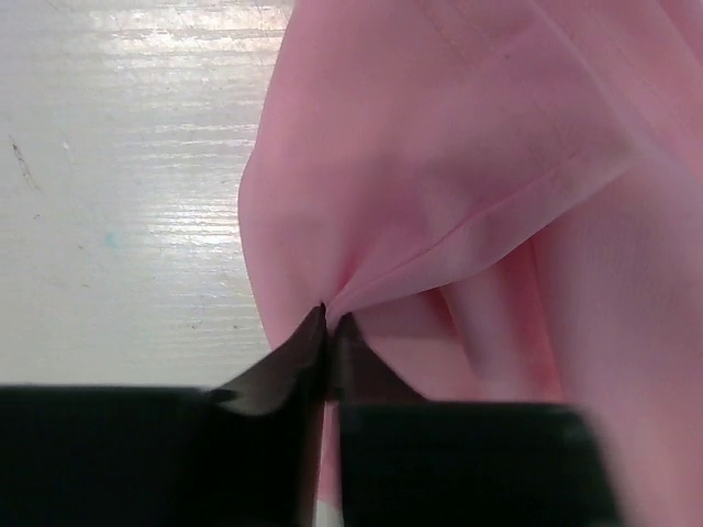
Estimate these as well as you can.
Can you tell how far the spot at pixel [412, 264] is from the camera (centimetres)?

14 cm.

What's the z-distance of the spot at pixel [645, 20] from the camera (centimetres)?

11 cm.

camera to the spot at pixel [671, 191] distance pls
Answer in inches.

5 in.

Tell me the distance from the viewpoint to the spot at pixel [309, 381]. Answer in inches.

3 in.

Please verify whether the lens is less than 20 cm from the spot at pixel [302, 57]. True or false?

True.

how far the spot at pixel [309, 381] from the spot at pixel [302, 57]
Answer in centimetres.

9 cm.

